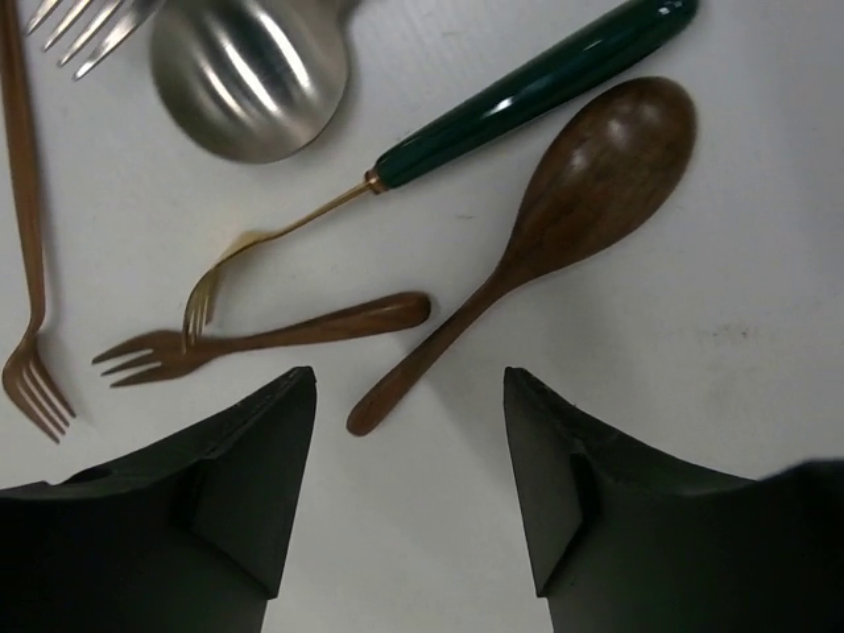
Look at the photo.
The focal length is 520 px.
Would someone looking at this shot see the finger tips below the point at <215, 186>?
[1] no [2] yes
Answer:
2
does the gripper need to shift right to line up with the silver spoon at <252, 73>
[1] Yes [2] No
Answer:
2
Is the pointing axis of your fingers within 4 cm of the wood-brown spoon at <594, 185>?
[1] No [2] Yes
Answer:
1
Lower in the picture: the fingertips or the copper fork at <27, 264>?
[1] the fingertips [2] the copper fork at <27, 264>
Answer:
1
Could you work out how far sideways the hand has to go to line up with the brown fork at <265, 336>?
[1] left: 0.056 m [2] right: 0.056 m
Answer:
1
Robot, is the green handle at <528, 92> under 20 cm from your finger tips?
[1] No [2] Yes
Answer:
2
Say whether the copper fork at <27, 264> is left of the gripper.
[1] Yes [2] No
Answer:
1
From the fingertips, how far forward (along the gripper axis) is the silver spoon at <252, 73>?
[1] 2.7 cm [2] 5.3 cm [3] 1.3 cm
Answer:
2
